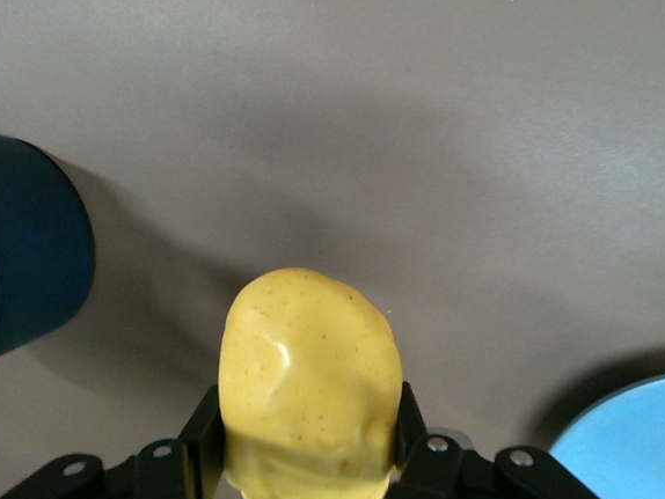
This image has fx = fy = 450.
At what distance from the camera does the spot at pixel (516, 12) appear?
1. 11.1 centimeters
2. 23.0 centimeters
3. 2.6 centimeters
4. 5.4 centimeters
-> 2
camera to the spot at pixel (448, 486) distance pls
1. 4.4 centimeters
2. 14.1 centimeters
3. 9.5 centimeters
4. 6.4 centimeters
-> 3
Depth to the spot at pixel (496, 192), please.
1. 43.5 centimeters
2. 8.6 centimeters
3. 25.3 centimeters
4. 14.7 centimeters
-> 3
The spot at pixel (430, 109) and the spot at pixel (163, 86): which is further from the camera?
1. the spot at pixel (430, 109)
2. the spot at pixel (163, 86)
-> 2
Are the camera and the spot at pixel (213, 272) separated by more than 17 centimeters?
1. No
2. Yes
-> 2
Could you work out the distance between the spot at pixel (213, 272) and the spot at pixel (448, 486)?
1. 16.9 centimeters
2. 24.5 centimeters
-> 2
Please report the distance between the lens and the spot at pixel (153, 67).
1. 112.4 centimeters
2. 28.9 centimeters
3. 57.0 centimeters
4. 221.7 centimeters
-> 2
